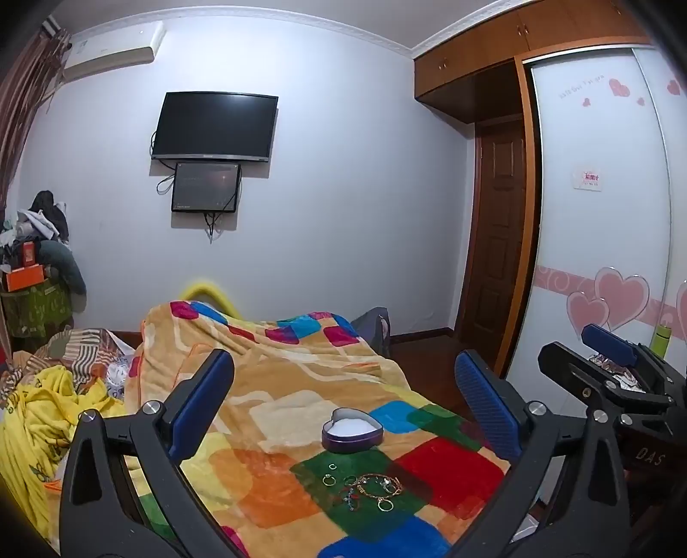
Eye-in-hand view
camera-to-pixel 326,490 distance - 272 millimeters
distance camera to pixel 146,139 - 1090 millimeters
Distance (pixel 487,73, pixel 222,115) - 1627 millimeters
